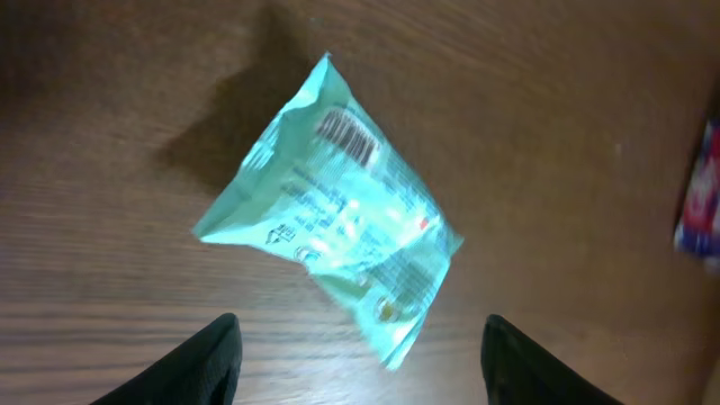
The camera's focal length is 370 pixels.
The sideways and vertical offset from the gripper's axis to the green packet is 0.5 in left and 0.4 in up.
